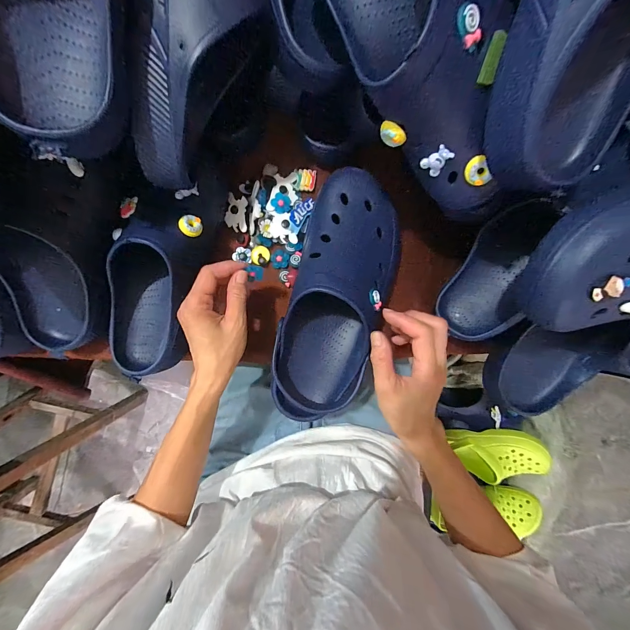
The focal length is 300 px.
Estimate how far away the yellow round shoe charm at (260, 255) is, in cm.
39.5
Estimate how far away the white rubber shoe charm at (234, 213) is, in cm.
38.8
